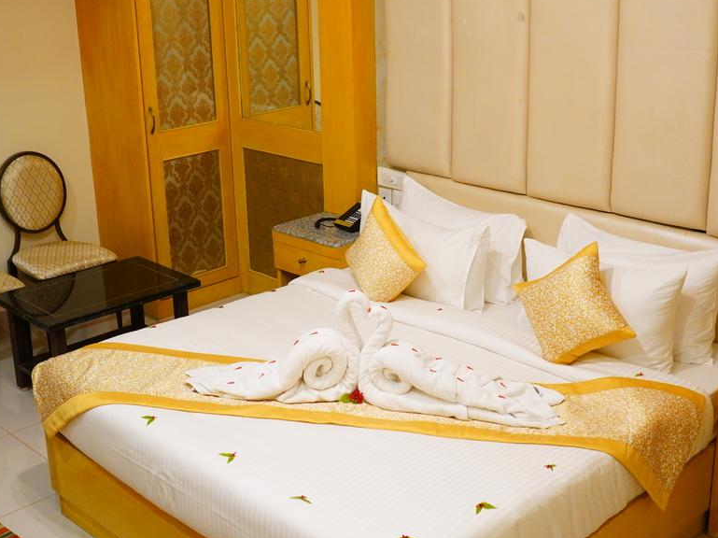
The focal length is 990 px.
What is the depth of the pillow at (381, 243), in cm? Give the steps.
Opposite edges: (373, 196), (423, 271)
Actual size ≈ 36.7 cm
Size in pixels = √((423 − 373)² + (271 − 196)²) = 90 px
Distance from the camera = focal length × actual size / size in pixels = 990 × 36.7 / 90 = 403.7 cm
